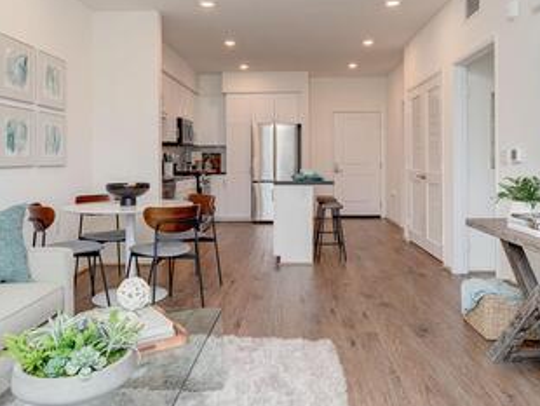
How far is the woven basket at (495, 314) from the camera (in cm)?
291.0
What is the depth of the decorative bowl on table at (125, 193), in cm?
352.1
